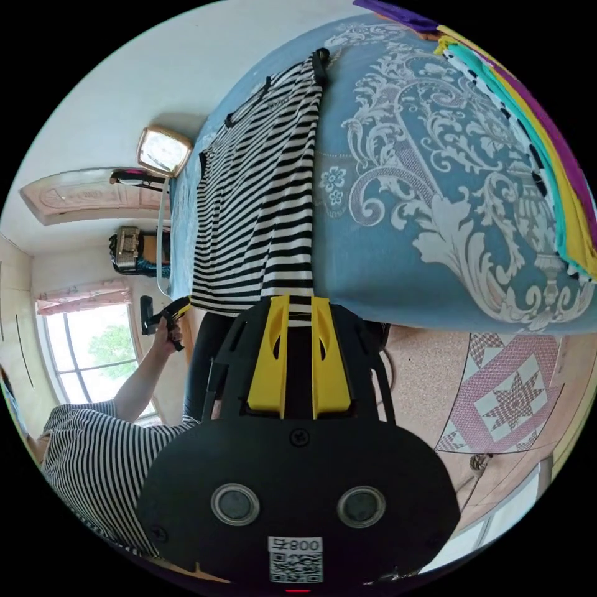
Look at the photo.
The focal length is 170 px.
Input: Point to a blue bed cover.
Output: (435, 204)
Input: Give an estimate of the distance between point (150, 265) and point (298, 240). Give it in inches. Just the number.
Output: 113
